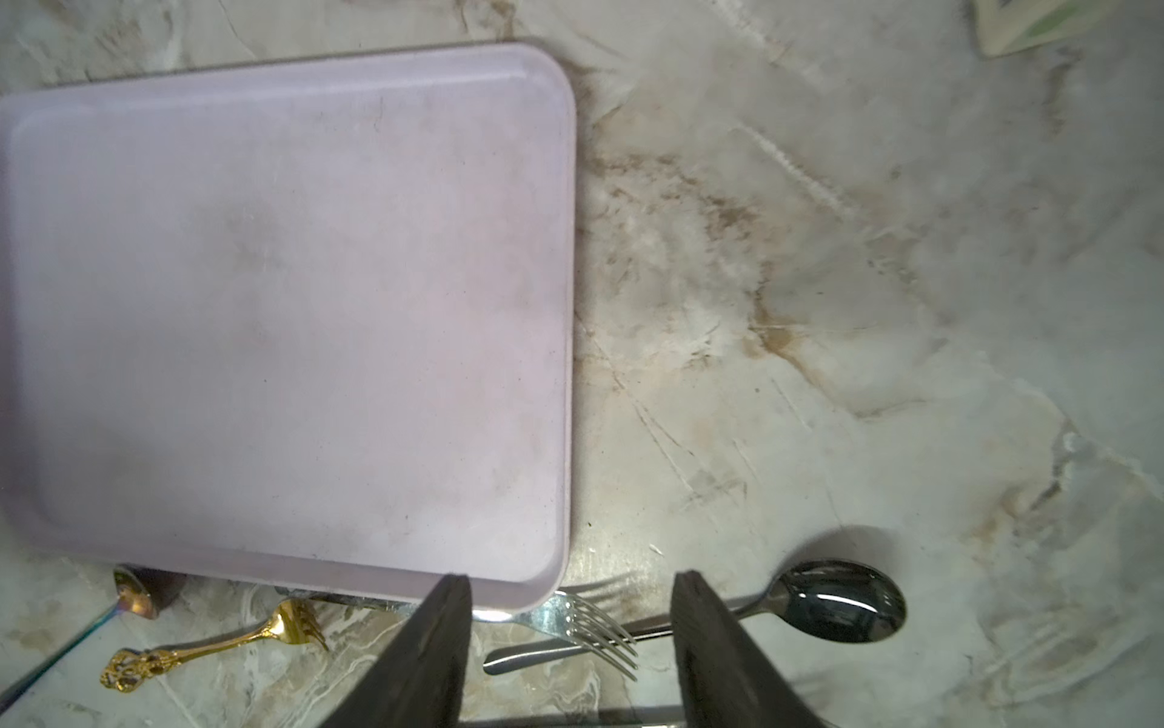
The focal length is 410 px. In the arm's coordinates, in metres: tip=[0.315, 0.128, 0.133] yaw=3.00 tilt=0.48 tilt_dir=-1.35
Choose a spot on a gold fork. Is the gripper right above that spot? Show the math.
Gold fork: pixel (293, 625)
Going straight down, the gripper lands at: (616, 461)
Error right in the image ~ -0.194 m
Error up in the image ~ -0.103 m
Image right, in the arm's axes = (cos(yaw), sin(yaw)) = (cos(3.00), sin(3.00)) = (-0.990, 0.141)
Image up, in the arm's axes = (-sin(yaw), cos(yaw)) = (-0.141, -0.990)
Move = error right * image right + error up * image up = -0.194 * (-0.990, 0.141) + (-0.103) * (-0.141, -0.990) = (0.207, 0.075) m
Target = tip + move = (0.315, 0.128) + (0.207, 0.075) = (0.522, 0.203) m
Distance to move = sqrt(0.207**2 + 0.075**2) = 0.220 m
Lined up (within 0.02 m)? 0.220 >= 0.02, so no
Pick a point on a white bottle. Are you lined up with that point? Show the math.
White bottle: pixel (1016, 23)
Going straight down, the gripper lands at: (616, 461)
Error right in the image ~ 0.158 m
Error up in the image ~ 0.176 m
Image right, in the arm's axes = (cos(yaw), sin(yaw)) = (cos(3.00), sin(3.00)) = (-0.990, 0.141)
Image up, in the arm's axes = (-sin(yaw), cos(yaw)) = (-0.141, -0.990)
Move = error right * image right + error up * image up = 0.158 * (-0.990, 0.141) + 0.176 * (-0.141, -0.990) = (-0.181, -0.152) m
Target = tip + move = (0.315, 0.128) + (-0.181, -0.152) = (0.134, -0.024) m
Distance to move = sqrt((-0.181)**2 + (-0.152)**2) = 0.236 m
Lined up (within 0.02 m)? 0.236 >= 0.02, so no
